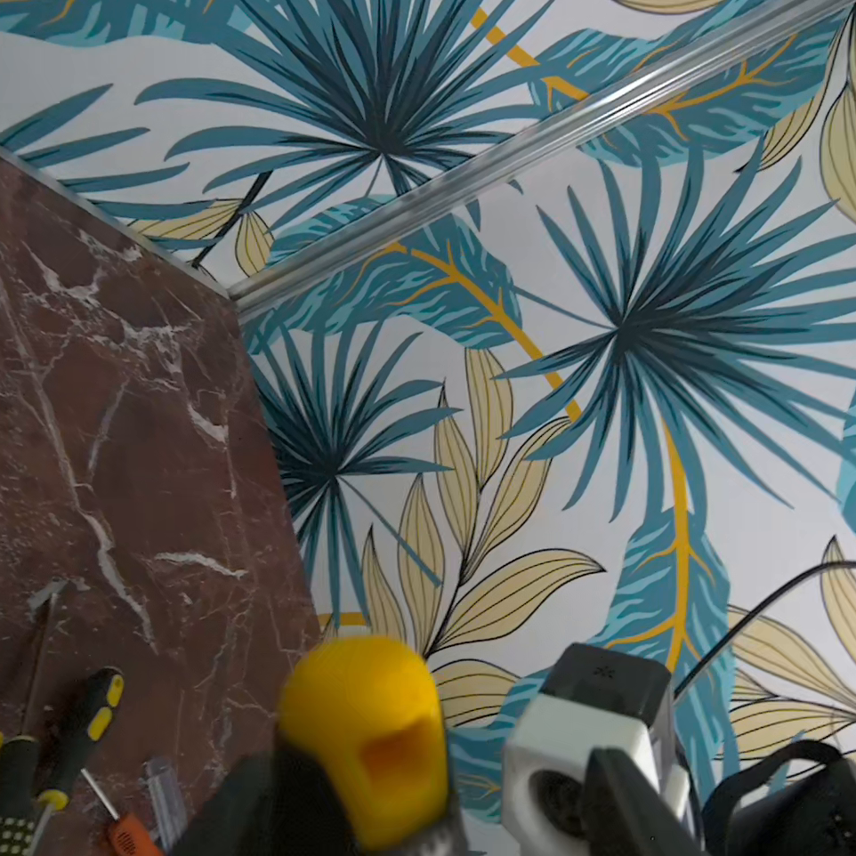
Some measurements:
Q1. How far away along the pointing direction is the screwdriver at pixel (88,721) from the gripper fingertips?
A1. 0.187 metres

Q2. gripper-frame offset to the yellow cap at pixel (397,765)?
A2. left: 0.004 metres, up: 0.023 metres, back: 0.016 metres

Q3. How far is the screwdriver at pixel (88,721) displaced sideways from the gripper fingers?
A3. left: 0.205 metres

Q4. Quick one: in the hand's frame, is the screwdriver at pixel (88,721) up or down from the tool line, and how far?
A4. down: 0.219 metres

